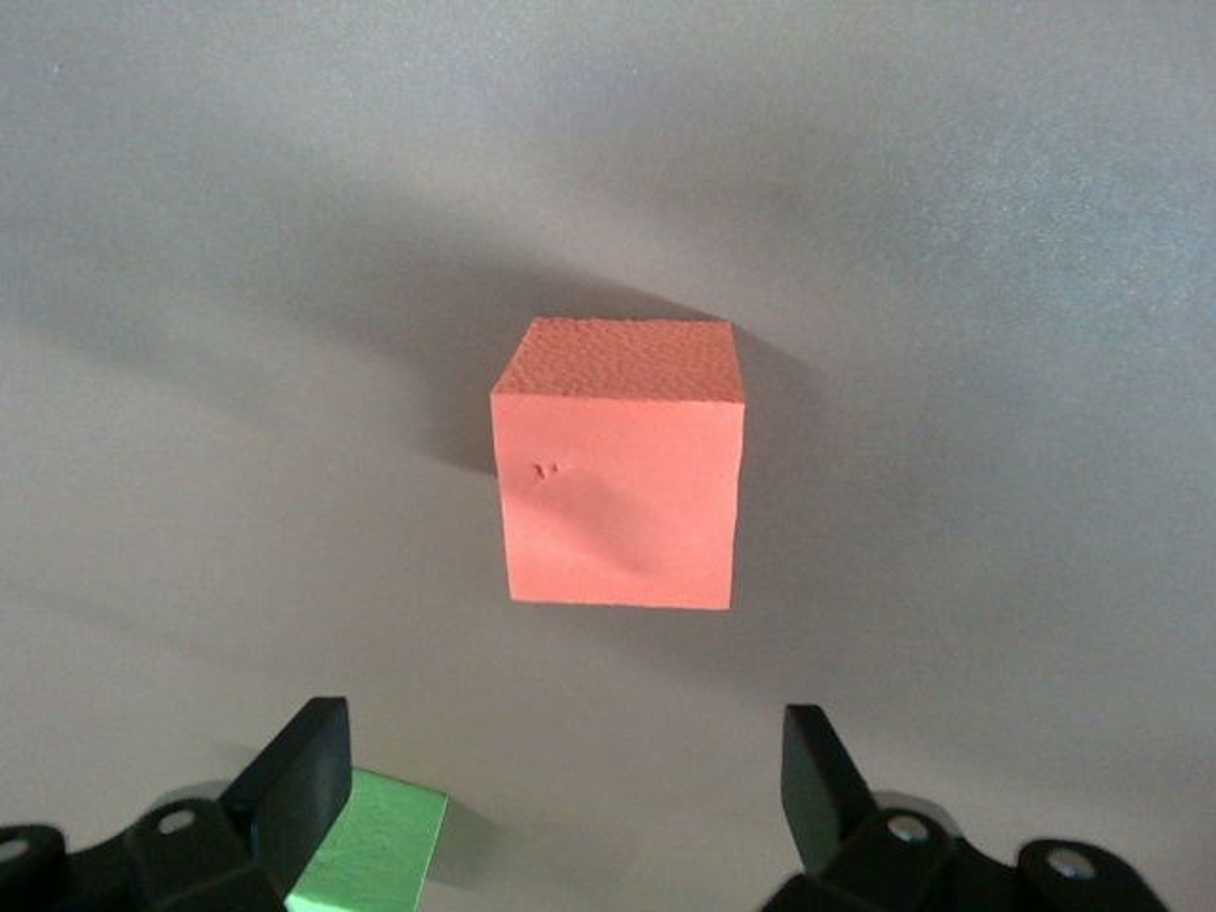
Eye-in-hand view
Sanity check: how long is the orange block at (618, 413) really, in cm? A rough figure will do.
Roughly 8 centimeters.
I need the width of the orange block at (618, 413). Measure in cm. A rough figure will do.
The orange block at (618, 413): about 6 centimeters.
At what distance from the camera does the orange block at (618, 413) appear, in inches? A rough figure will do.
About 7 inches.
